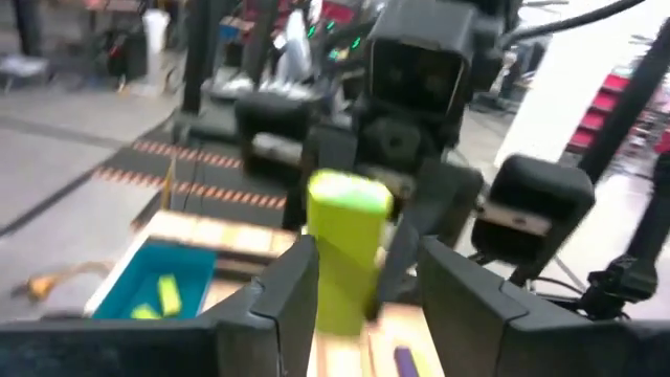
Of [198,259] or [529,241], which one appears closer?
[529,241]

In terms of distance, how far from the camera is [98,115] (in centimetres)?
315.4

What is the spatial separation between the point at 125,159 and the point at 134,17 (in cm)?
273.3

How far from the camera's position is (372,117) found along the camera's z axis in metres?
0.190

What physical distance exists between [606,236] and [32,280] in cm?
423.8

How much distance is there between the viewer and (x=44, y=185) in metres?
2.054

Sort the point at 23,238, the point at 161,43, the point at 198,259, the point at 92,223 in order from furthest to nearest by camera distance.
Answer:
the point at 161,43
the point at 92,223
the point at 23,238
the point at 198,259

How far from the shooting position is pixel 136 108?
3537mm

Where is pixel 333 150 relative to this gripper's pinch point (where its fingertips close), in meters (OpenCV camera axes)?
(-0.012, -0.040, 0.063)

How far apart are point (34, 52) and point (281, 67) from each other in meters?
4.374

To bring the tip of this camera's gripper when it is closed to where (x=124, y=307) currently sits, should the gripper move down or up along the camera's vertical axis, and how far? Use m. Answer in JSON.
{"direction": "down", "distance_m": 0.158}

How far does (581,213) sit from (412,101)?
97 millimetres

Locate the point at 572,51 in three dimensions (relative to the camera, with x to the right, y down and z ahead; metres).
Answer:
(2.242, -1.340, 3.209)

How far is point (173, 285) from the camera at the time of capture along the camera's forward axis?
22.40 inches

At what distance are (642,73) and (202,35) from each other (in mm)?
920

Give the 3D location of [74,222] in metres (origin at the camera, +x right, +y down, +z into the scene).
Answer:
(-1.449, 0.169, 1.846)

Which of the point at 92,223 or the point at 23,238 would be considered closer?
the point at 23,238

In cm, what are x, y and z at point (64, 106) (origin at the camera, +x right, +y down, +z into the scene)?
(-257.6, -80.6, 315.6)

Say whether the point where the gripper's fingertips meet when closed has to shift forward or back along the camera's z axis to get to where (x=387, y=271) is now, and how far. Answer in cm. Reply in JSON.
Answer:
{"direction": "forward", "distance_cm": 2.6}

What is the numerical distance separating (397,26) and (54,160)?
2942mm

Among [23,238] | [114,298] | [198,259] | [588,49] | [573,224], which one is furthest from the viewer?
[588,49]

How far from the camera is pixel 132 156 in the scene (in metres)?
2.637

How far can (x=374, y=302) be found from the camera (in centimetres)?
12.7

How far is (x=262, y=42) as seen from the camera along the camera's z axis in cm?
96.1

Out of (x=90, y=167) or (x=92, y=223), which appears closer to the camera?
(x=92, y=223)

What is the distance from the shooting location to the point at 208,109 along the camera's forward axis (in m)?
1.012

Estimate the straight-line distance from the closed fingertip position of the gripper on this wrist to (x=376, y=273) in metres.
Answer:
0.016
